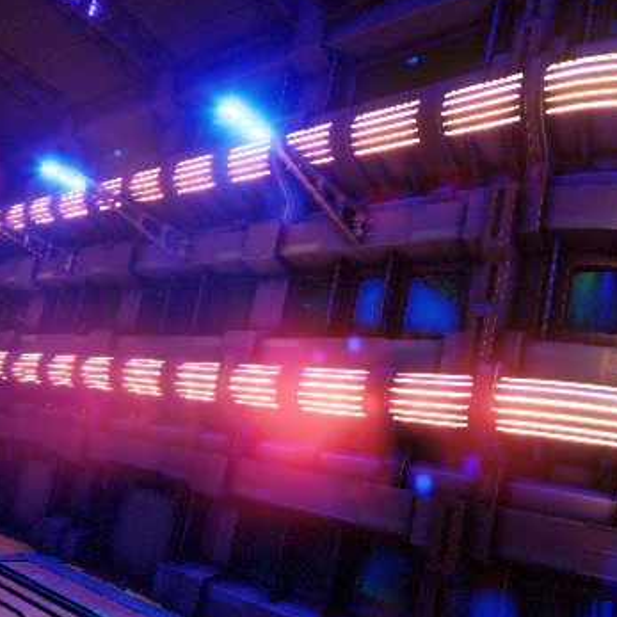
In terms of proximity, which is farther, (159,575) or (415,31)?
(415,31)

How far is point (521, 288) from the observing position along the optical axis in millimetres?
8518

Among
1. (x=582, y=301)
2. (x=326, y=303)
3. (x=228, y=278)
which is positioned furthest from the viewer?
(x=228, y=278)

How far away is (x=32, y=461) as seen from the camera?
1645 cm

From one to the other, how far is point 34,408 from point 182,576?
841 cm

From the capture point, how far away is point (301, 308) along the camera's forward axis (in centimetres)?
1190

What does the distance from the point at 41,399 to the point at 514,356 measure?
13846 mm

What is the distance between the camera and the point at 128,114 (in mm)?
17886

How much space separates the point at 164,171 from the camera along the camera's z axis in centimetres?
1430

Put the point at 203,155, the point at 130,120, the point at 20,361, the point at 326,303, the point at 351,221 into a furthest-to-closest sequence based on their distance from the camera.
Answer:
the point at 130,120
the point at 20,361
the point at 203,155
the point at 326,303
the point at 351,221

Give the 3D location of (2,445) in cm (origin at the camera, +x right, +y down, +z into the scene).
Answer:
(-875, 412, 1739)

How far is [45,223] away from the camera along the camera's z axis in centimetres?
1856

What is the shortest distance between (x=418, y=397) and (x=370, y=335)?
2.51 m

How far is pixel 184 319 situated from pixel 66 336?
397 cm

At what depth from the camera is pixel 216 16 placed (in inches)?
573

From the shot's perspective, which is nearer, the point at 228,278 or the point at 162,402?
the point at 162,402

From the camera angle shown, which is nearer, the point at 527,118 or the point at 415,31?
the point at 527,118

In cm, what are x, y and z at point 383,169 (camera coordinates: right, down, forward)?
(142, -242, 1078)

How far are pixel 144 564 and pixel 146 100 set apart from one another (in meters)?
12.3

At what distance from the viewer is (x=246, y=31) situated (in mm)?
14542

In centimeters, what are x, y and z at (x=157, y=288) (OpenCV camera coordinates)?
(-368, -35, 1518)

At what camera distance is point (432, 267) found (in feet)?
32.5

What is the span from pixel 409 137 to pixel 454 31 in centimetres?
299
